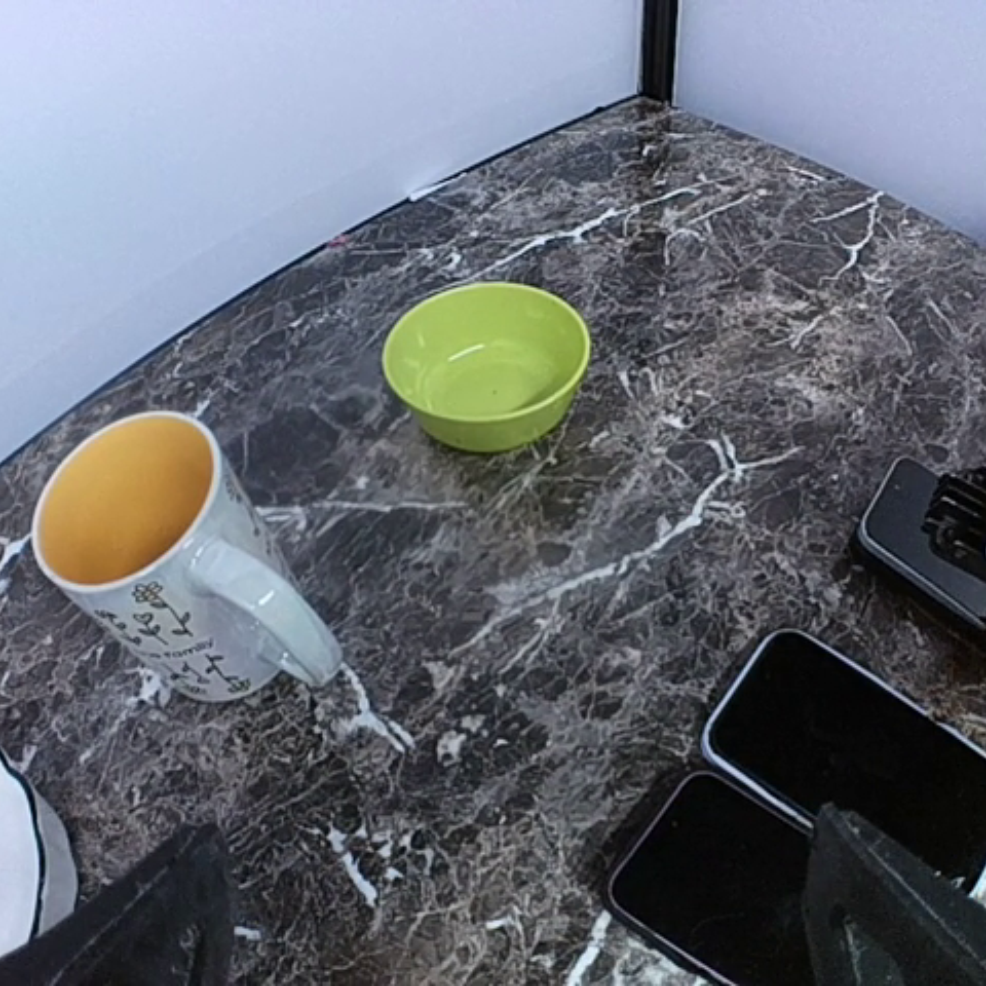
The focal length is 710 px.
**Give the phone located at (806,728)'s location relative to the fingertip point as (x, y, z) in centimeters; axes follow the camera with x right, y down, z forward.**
(13.0, 4.8, 18.8)

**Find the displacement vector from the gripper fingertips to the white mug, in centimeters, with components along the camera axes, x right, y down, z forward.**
(-17.0, -3.6, 20.9)

